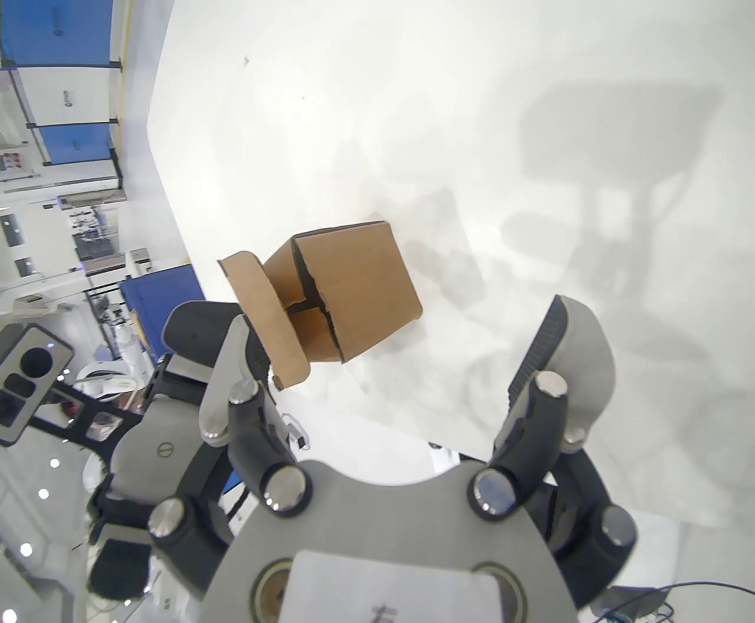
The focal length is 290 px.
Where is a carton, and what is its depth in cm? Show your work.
Pixel: (354, 282)
Opposite edges: (299, 234), (355, 356)
Apparent size = √((355 − 299)² + (356 − 234)²) = 134 px
Physical size ≈ 7.8 cm
Depth = focal length × physical size / apparent size = 290 × 7.8 / 134 = 16.9 cm
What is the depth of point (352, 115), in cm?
20.8
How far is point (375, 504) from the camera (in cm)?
5.7
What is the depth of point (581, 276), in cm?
14.6
